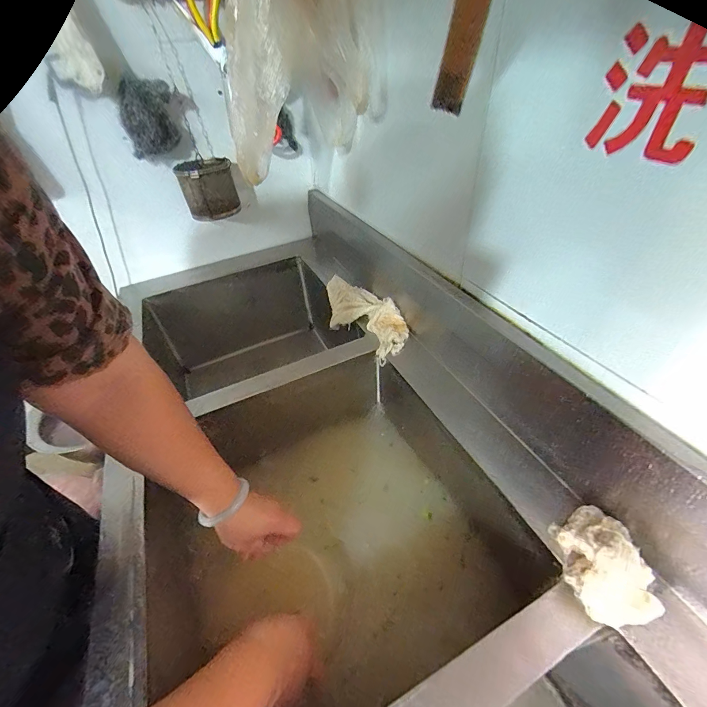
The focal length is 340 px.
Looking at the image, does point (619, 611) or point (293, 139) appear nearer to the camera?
point (619, 611)

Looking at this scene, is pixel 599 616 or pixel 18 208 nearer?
pixel 18 208

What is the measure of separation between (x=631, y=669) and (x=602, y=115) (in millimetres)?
490

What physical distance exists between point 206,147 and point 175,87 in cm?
12.0

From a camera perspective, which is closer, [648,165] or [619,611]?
[648,165]

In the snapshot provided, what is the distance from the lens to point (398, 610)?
0.449 metres

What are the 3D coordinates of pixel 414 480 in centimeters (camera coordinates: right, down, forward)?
(10.3, 21.4, 56.8)

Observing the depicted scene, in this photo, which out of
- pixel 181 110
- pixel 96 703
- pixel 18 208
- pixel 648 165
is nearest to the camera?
pixel 18 208

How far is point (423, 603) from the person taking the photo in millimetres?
448

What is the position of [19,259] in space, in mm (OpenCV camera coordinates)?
(-226, -64, 228)

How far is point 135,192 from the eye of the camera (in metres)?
0.757

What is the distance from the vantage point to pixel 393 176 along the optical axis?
2.082 feet

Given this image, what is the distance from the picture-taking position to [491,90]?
32.6cm

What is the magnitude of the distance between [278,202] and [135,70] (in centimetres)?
36.3

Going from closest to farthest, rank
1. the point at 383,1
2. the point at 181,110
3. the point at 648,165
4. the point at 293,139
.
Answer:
the point at 648,165, the point at 383,1, the point at 181,110, the point at 293,139

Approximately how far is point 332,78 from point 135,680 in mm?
784

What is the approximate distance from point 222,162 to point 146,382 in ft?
1.972

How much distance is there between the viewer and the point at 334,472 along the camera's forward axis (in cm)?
61.6

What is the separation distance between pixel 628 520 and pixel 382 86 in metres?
0.655

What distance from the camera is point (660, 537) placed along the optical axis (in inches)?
12.40

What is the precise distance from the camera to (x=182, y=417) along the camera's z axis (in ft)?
1.342

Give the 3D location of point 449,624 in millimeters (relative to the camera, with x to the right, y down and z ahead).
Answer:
(119, 334, 417)

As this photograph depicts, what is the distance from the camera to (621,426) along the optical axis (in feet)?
1.058
